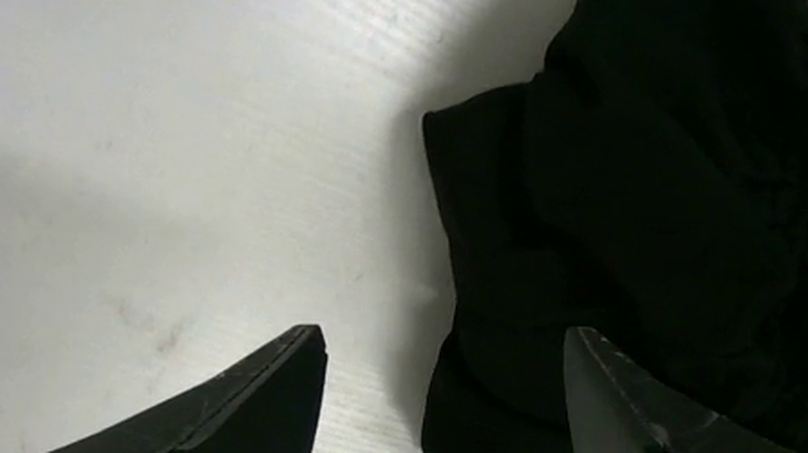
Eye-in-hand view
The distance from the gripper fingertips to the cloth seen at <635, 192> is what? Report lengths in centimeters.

Around 13.6 centimeters.

